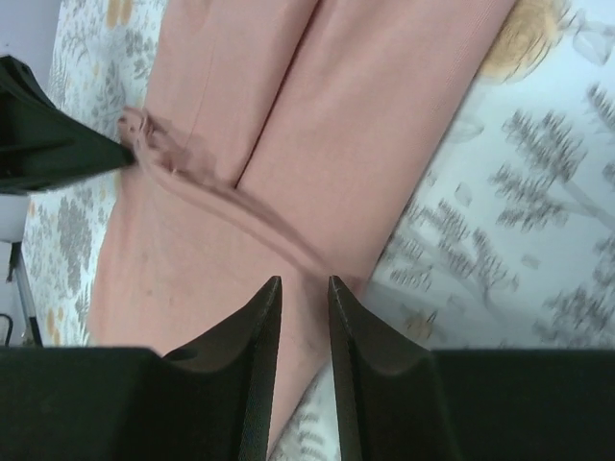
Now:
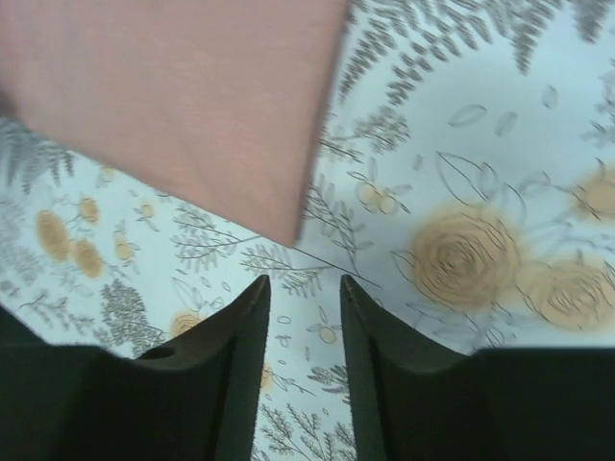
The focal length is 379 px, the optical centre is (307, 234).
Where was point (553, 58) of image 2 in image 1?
out of view
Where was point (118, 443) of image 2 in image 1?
on the gripper
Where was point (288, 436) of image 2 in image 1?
out of view
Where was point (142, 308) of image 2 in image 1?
out of view
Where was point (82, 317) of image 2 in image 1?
out of view
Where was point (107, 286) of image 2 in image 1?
out of view
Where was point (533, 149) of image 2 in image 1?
out of view
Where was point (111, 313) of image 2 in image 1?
out of view
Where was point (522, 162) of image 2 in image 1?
out of view
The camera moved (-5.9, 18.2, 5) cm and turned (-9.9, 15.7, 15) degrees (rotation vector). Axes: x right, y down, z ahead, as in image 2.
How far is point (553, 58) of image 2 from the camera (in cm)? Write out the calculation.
Same point in image 1: out of view, so can't triangulate
Depth by eye ~ 12.3 cm
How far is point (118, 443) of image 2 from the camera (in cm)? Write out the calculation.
Same point in image 1: it moves with the camera, so can't triangulate
Depth by eye ~ 4.1 cm
